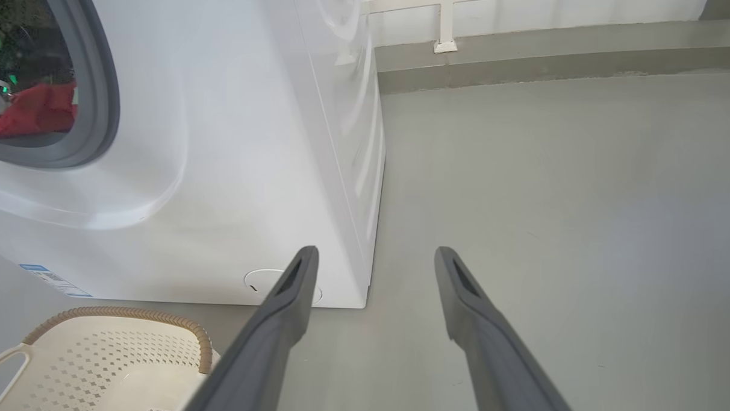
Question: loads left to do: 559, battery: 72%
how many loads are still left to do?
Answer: there are 559 loads left to do.

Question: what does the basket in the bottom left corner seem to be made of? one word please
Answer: plastic

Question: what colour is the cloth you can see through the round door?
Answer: bright red

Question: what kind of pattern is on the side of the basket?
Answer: rows of small holes

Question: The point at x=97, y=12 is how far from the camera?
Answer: 18.5 cm

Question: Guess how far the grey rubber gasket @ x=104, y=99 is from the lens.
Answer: 23.1 cm

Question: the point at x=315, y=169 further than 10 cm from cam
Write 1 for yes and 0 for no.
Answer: 1

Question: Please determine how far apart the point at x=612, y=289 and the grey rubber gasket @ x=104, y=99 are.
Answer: 61.6 cm

